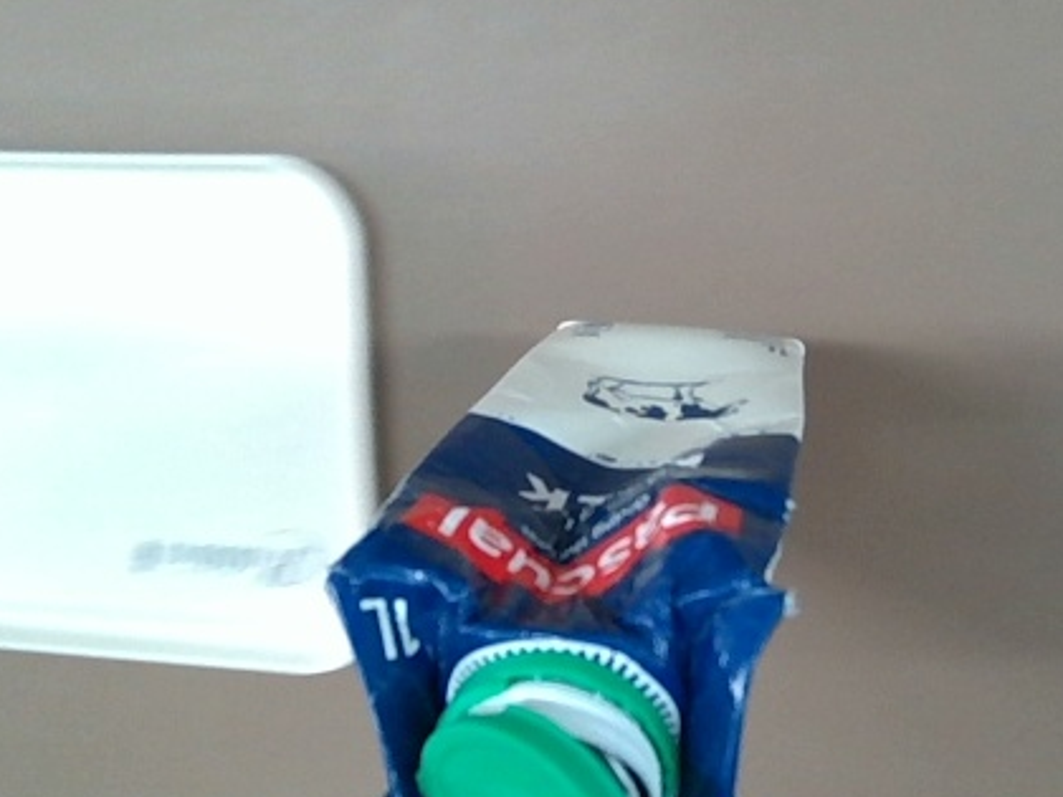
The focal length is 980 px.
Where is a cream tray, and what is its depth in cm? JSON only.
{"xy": [77, 428], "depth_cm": 41.4}
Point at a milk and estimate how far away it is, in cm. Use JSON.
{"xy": [596, 540], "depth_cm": 12.2}
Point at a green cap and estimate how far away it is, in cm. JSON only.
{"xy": [540, 795], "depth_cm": 10.1}
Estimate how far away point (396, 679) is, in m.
0.110
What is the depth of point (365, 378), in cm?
39.5
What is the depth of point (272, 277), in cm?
38.4
